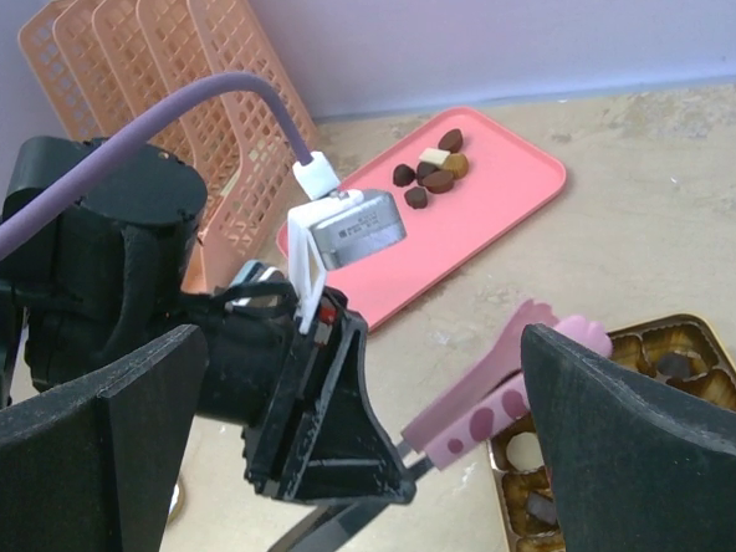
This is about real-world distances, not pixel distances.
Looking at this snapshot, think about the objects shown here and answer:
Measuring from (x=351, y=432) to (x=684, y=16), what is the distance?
0.58 meters

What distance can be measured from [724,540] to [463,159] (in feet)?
1.97

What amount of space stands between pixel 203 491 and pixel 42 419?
0.49m

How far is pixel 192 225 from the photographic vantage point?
0.21 meters

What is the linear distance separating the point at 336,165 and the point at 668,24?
0.42 meters

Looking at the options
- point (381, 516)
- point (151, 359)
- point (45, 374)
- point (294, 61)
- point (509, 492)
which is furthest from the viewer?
point (294, 61)

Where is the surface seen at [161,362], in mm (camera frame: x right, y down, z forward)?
(-45, 19, 118)

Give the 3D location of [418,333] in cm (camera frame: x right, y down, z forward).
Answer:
(5.0, 5.8, 54.0)

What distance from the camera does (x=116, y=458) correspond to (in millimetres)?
97

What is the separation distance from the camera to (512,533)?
0.37m

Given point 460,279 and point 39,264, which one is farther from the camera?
point 460,279

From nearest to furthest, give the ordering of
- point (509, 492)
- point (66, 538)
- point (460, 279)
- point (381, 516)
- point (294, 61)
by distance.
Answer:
point (66, 538), point (509, 492), point (381, 516), point (460, 279), point (294, 61)

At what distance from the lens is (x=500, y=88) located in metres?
0.71

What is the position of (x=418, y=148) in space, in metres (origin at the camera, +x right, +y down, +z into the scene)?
(0.065, -0.165, 0.701)

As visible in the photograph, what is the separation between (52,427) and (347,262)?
0.18 meters

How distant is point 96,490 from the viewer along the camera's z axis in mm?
90

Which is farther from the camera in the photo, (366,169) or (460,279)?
(366,169)

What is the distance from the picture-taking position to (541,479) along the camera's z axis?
39.5 cm

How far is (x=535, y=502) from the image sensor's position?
38.3 centimetres

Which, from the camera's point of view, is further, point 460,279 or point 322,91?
point 322,91

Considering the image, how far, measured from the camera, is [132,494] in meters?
0.10

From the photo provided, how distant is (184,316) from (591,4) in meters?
0.58

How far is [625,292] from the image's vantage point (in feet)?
1.59
